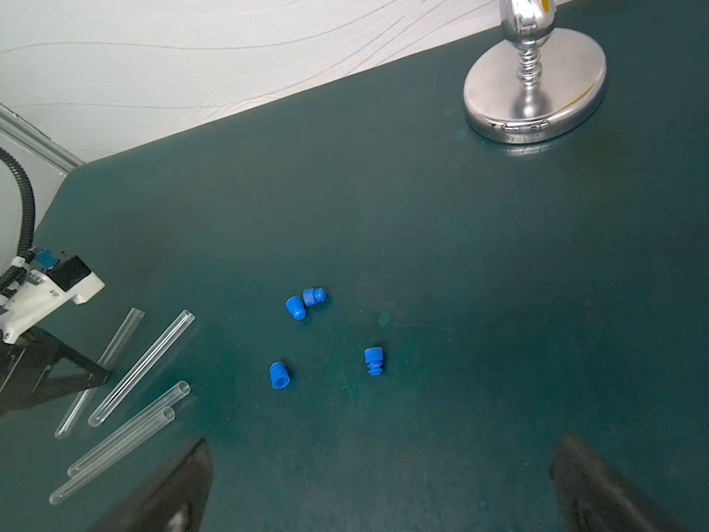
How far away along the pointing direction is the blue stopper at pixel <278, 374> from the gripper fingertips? Roughly 19.0 cm.
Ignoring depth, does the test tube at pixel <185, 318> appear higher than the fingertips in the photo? Yes.
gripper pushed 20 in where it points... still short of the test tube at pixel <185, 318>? No.
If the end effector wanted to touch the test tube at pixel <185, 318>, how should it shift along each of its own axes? 23.8 cm to the left, 16.0 cm down, 28.5 cm forward.
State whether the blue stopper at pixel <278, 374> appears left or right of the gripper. Left.
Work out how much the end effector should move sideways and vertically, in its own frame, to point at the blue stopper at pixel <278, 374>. 9.8 cm to the left, 15.2 cm down.
